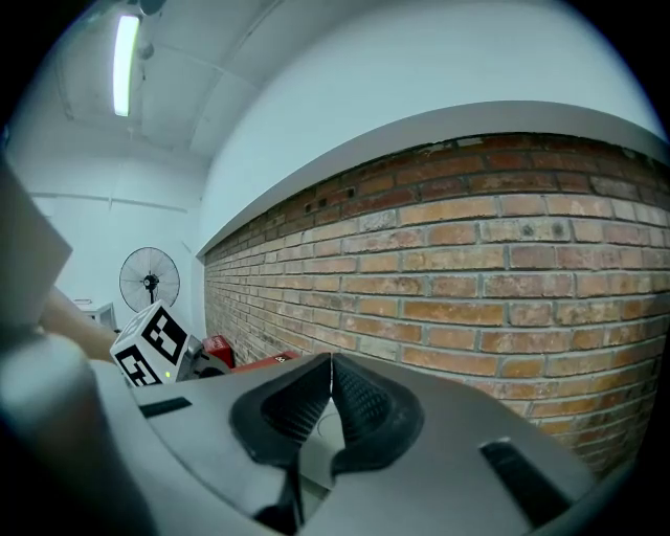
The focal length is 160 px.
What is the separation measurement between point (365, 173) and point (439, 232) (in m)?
0.283

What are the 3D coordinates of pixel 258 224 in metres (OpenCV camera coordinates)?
(-0.446, -0.263, 0.833)

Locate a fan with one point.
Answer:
[148,280]

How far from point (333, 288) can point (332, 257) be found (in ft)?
0.329

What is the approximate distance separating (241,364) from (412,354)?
3.879 ft

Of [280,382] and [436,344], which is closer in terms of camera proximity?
[280,382]

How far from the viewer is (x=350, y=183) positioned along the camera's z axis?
47.2cm

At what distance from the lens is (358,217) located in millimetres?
450

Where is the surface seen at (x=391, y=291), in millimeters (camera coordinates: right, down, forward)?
(138, 53, 383)

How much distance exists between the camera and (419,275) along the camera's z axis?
34.5cm

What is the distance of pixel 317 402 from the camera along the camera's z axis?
0.087m

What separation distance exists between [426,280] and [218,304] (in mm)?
1687

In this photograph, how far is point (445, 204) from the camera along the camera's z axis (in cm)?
31.0

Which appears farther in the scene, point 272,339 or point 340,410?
point 272,339

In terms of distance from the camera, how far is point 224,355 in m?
0.998

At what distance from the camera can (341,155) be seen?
0.362 meters

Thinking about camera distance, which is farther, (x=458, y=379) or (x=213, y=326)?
(x=213, y=326)

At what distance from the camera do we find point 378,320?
39.8cm
